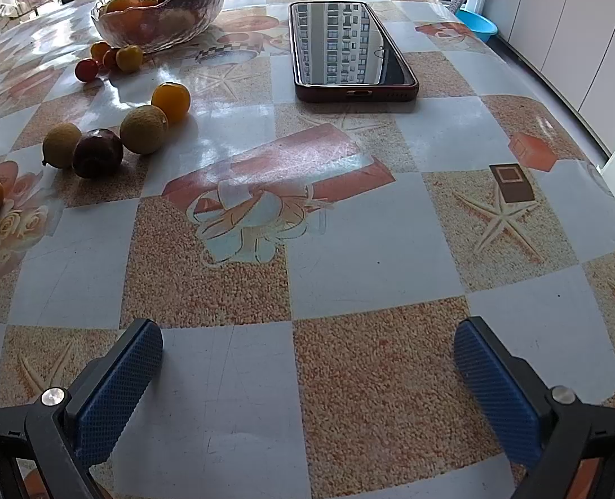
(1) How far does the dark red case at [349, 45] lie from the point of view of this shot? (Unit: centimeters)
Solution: I'd estimate 21.0 centimeters.
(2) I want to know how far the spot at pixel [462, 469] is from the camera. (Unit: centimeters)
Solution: It's about 8.9 centimeters away.
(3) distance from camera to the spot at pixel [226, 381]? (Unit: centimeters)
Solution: Maybe 10.8 centimeters.
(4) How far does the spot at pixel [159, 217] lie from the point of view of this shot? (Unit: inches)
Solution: Somewhere near 5.6 inches.
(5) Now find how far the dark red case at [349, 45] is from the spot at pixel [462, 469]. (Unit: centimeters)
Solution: They're about 24.7 centimeters apart.
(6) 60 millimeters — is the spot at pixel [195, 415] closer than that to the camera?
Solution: No
